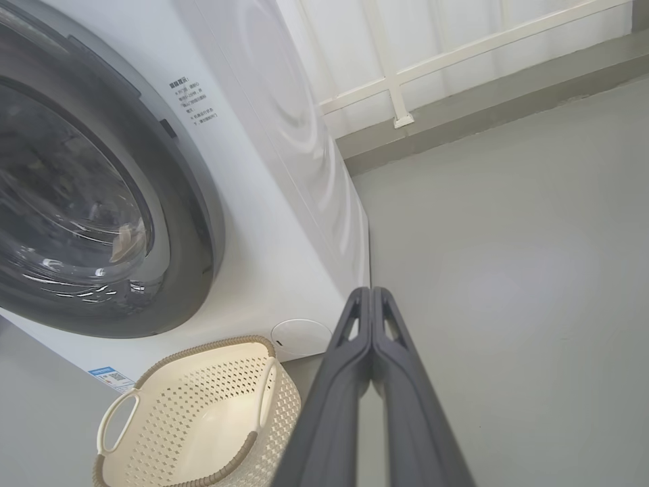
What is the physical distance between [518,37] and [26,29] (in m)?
1.314

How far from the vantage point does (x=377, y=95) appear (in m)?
1.323

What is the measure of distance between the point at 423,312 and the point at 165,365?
0.502 metres

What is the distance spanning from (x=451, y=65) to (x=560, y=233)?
90.0 cm

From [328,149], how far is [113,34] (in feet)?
1.501

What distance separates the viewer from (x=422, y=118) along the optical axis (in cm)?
125.5

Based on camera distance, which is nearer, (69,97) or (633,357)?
(69,97)

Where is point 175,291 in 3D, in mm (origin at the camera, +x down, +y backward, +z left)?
(69, -490, 211)

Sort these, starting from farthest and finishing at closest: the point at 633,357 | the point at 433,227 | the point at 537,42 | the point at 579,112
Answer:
the point at 537,42 → the point at 579,112 → the point at 433,227 → the point at 633,357

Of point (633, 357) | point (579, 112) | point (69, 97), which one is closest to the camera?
point (69, 97)

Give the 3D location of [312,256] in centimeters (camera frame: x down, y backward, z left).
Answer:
(2.0, -49.2, 1.9)

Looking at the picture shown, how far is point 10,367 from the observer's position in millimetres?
1227

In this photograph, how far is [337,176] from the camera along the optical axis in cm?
76.7

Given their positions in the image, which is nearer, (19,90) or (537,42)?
(19,90)

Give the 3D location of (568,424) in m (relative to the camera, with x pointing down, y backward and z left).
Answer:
(0.240, -0.387, -0.323)

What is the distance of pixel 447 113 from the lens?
1194 millimetres

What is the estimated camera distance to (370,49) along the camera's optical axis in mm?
1224

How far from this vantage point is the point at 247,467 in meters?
0.418

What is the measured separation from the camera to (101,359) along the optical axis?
2.275 feet

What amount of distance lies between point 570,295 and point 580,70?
36.83 inches

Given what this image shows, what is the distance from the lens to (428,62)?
1.182 metres

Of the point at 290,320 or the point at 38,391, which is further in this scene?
the point at 38,391

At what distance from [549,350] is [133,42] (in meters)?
0.658
